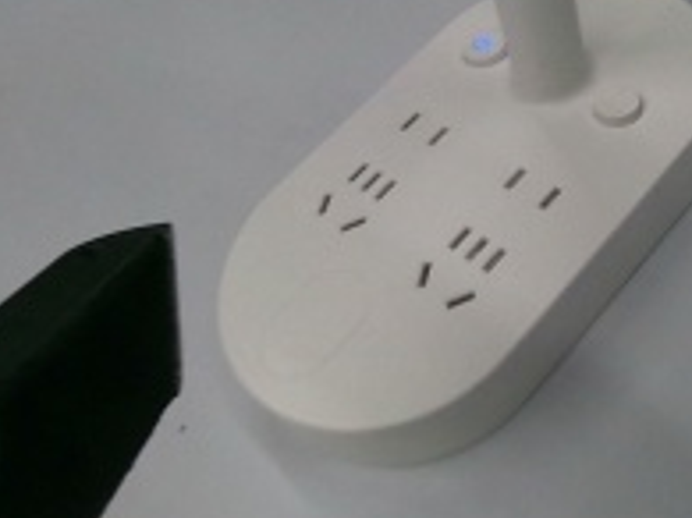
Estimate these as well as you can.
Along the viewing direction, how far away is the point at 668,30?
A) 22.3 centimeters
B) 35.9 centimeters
A) 22.3 centimeters
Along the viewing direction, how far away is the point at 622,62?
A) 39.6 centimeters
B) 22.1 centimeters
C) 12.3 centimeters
B) 22.1 centimeters
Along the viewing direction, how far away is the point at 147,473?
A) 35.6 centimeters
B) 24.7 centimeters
B) 24.7 centimeters
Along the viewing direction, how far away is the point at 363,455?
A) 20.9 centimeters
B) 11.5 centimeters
A) 20.9 centimeters
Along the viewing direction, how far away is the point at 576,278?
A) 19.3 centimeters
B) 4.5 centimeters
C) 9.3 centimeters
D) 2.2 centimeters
A) 19.3 centimeters
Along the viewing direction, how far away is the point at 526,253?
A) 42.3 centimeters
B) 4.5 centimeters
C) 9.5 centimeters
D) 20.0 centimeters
D) 20.0 centimeters
